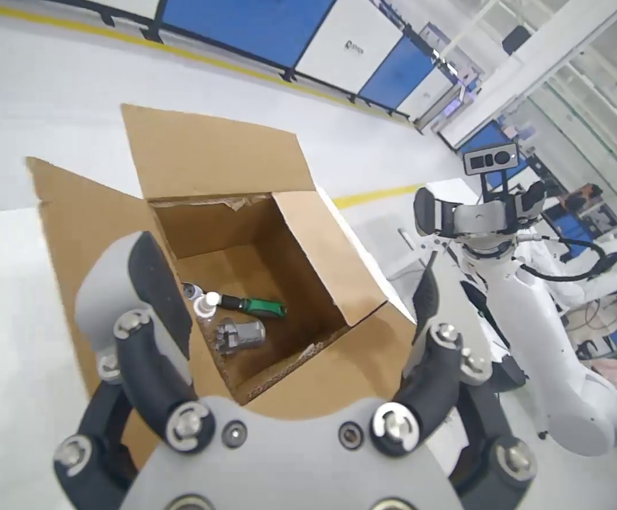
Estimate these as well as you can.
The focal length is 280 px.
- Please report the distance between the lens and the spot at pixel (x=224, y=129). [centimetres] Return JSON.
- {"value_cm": 39.9}
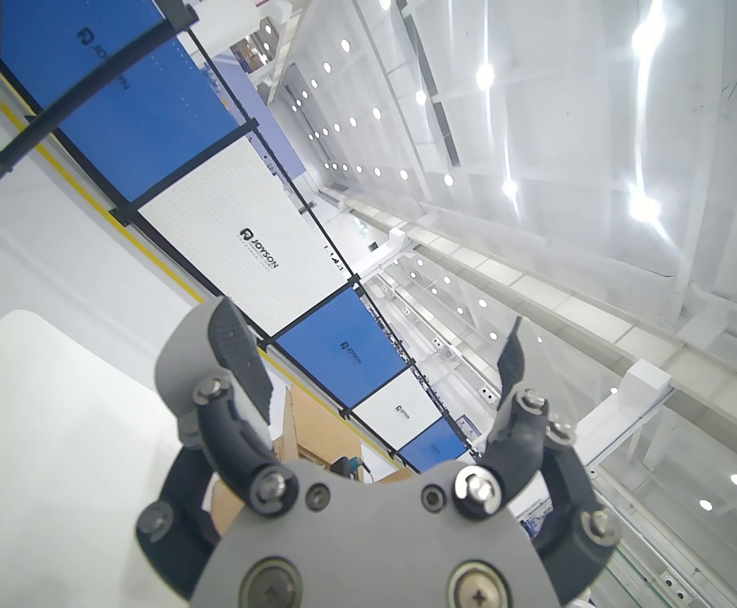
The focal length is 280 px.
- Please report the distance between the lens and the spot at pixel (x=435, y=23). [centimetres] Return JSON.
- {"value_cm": 679.5}
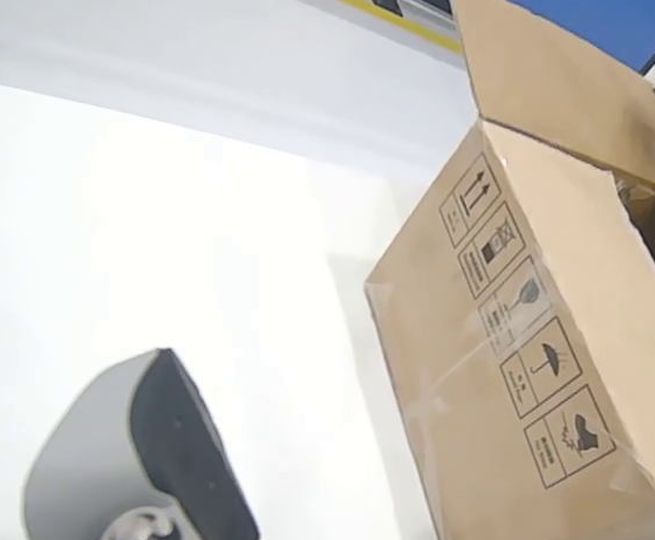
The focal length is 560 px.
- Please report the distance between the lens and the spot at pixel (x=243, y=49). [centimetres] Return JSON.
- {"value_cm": 184.6}
